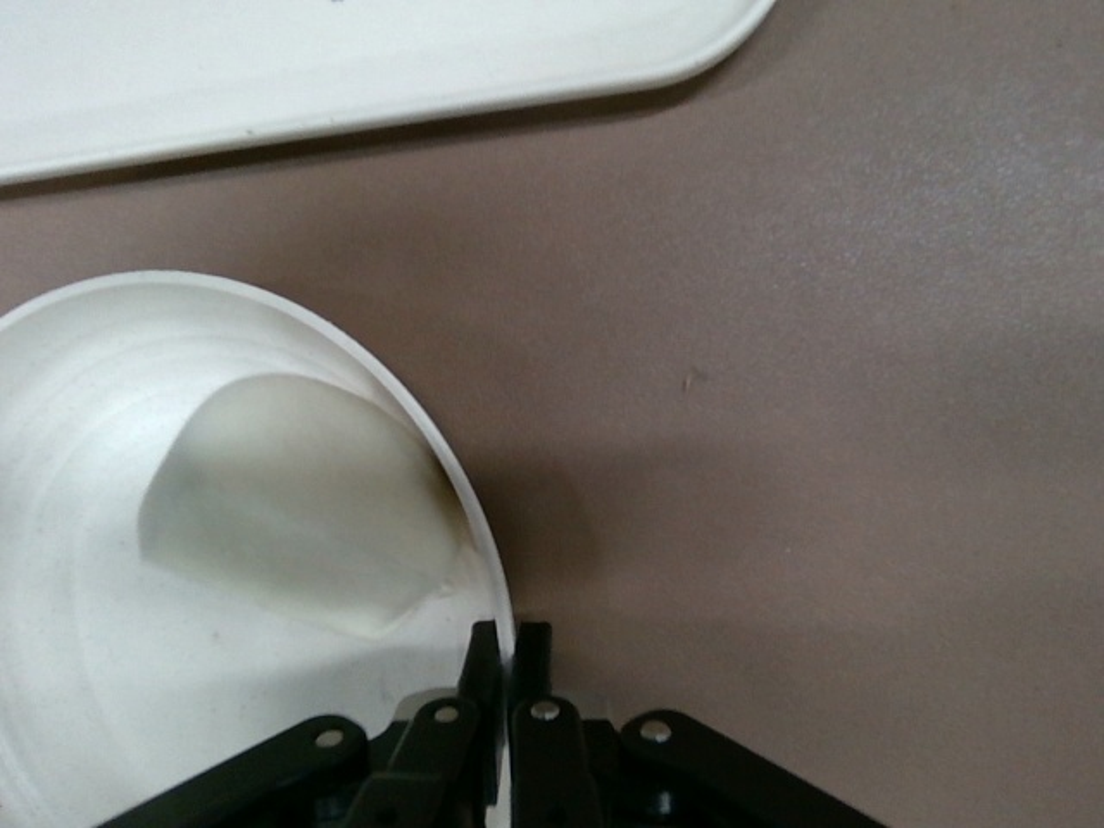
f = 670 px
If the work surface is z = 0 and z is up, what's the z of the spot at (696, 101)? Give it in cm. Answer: It's 0.0 cm up.
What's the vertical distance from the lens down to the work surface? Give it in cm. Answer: It's 16.3 cm up.
